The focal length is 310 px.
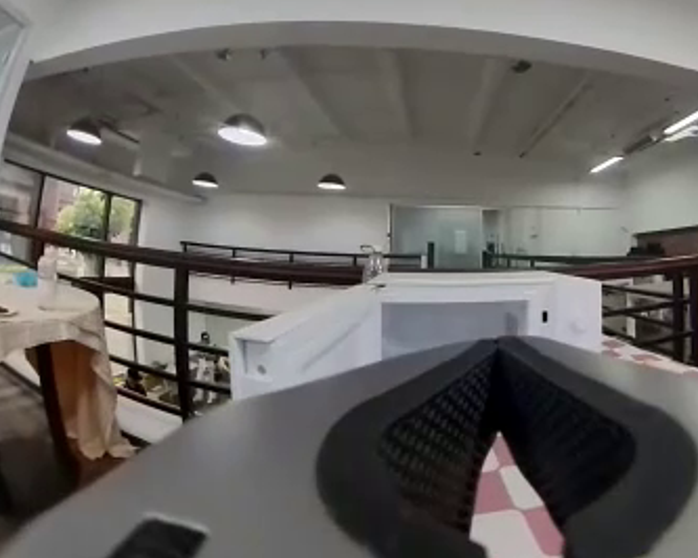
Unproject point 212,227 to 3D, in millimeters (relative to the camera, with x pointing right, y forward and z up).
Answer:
(-2105, 5127, 695)

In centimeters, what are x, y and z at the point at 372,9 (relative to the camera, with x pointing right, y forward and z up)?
(0.0, 121.5, 126.0)

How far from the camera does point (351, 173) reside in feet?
14.868

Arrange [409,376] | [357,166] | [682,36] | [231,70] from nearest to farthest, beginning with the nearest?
[409,376] → [682,36] → [231,70] → [357,166]

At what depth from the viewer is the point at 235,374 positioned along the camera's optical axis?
0.255 metres

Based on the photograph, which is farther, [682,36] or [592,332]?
[682,36]

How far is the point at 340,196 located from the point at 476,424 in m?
4.667

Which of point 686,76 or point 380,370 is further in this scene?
point 686,76

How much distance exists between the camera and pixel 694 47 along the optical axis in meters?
0.729

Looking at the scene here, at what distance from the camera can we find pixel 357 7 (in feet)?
4.044

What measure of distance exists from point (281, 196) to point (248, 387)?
15.816 ft

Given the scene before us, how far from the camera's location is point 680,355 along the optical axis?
44.66 inches

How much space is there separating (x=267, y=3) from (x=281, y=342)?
1832 millimetres

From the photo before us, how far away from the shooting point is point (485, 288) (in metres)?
0.556

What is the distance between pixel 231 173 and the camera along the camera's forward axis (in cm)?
496.7

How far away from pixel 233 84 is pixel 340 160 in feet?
5.772

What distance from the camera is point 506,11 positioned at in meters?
1.042

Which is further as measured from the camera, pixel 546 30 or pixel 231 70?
pixel 231 70

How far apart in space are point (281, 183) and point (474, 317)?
4.549 m

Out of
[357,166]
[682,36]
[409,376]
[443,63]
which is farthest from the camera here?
[357,166]

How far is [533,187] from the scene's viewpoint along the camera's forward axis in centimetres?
388.8

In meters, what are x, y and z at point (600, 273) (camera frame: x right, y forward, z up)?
(0.988, 1.030, -0.036)

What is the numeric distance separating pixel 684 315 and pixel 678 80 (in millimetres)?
1435
